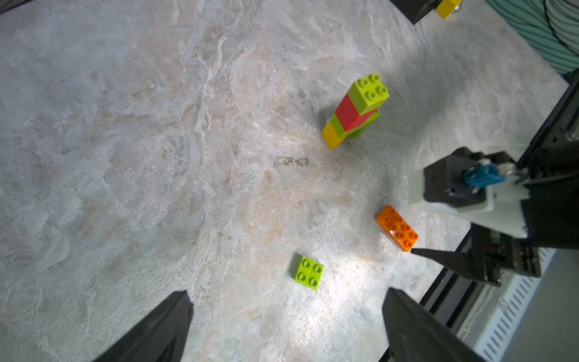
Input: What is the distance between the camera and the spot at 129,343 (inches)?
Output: 2.5in
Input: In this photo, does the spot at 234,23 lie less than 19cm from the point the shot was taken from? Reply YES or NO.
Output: NO
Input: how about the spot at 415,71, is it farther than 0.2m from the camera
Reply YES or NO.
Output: YES
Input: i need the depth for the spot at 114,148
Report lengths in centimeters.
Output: 28.3cm
